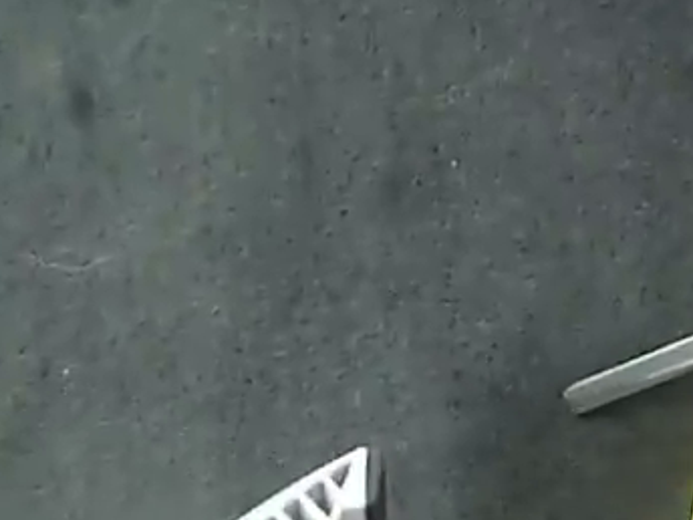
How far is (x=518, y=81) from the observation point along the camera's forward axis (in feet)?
0.484

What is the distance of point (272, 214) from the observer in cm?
15.8

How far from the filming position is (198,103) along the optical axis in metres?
0.167

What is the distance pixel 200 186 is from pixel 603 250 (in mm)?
70

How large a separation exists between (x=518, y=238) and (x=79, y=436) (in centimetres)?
8.4

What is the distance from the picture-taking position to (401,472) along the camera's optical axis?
14.2 cm

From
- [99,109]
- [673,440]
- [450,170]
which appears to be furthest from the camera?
[99,109]

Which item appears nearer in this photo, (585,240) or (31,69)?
(585,240)

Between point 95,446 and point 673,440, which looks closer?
point 673,440

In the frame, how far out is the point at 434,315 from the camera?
0.474 ft

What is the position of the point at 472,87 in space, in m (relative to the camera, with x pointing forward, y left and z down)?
(0.150, -0.020, -0.028)

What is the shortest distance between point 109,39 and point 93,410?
68mm

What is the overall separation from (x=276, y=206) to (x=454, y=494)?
0.186 ft

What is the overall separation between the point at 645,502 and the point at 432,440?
1.32 inches

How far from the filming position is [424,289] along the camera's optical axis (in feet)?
0.479

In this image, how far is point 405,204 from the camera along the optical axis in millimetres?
150

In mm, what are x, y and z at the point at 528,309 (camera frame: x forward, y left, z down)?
(139, -28, 8)

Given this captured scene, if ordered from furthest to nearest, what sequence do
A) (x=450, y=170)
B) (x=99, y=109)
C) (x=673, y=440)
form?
(x=99, y=109) → (x=450, y=170) → (x=673, y=440)

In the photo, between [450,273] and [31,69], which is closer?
[450,273]

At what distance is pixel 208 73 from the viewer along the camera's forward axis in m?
0.168

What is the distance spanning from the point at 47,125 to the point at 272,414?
0.071 metres

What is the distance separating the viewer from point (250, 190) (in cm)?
16.0

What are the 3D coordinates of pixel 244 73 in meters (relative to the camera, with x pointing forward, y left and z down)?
(0.165, 0.018, -0.032)
